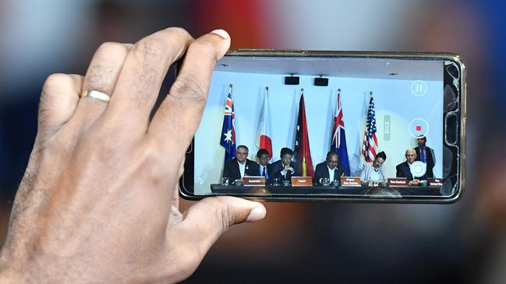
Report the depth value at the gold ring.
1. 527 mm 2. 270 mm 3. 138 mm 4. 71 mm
1
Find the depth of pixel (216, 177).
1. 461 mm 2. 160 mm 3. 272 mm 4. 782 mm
4
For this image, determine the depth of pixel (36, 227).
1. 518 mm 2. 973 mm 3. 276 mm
1
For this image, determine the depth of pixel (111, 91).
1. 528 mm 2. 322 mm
1
